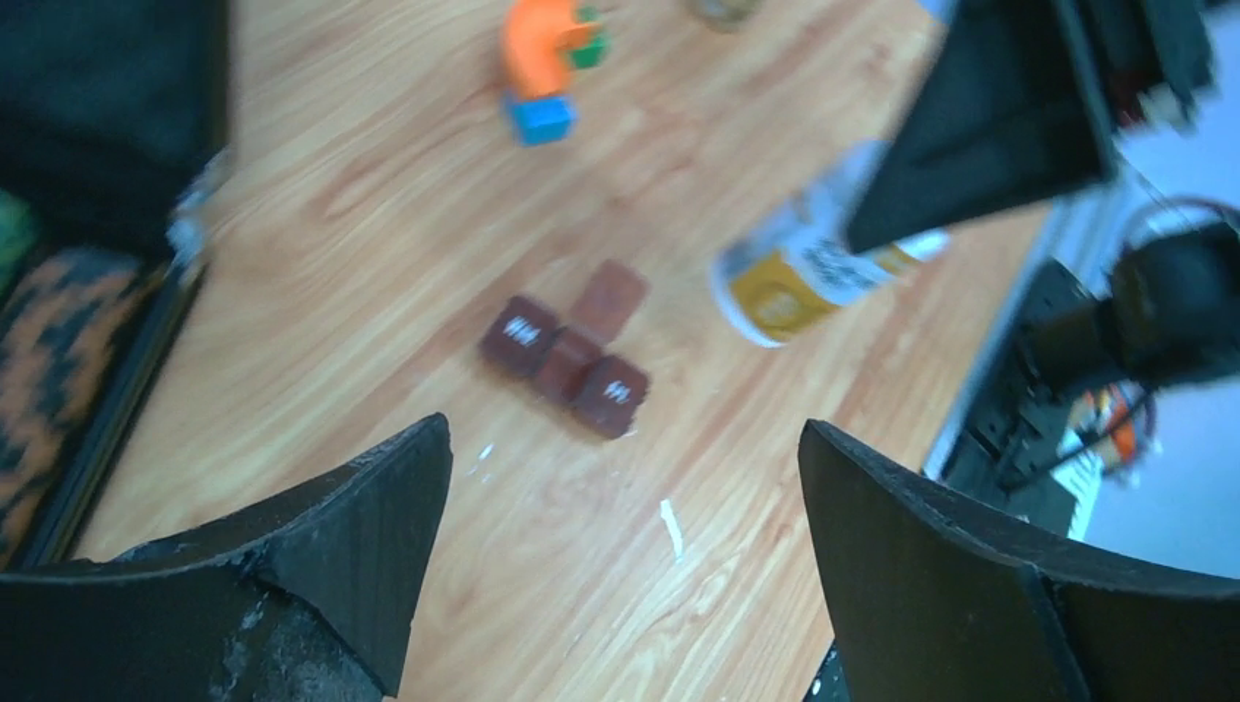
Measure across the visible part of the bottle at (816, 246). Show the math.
True size ~ 4.7 cm
Edges: (786, 203), (854, 302)
Size in pixels = sqrt((854 - 786)**2 + (302 - 203)**2) = 120 px
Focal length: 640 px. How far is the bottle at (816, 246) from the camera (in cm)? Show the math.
Depth = focal length * true size / size in pixels = 640 * 4.7 / 120 = 25.1 cm
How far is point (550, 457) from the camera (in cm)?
32.8
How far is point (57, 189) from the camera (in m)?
0.252
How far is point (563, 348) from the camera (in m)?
0.327
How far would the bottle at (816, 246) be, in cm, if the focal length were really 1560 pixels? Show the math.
Depth = focal length * true size / size in pixels = 1560 * 4.7 / 120 = 61.1 cm
